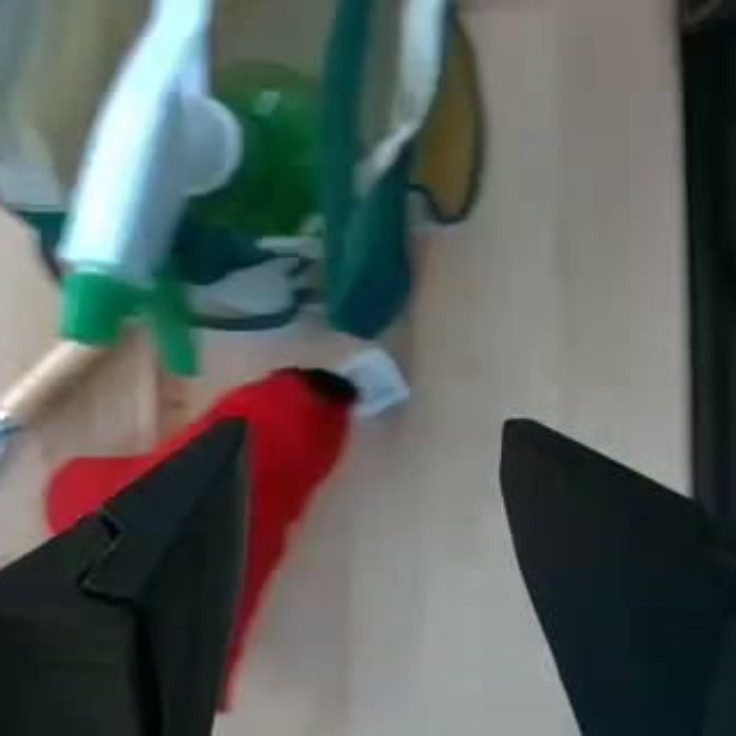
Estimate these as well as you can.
Which sideways nudge to the green-and-white spray bottle @ (164, 150) is the risky one with the wooden handle nearby, right or left from the camera's view?
[A] right
[B] left

[B] left

To put the green-and-white spray bottle @ (164, 150) on the opposite side of the wooden handle in the camera's view, should it be moved right or left?
[A] left
[B] right

[A] left

Using a camera frame where z increases straight out from the lens, is the z value of the wooden handle larger than that of the green-and-white spray bottle @ (164, 150)?
[A] yes
[B] no

[A] yes

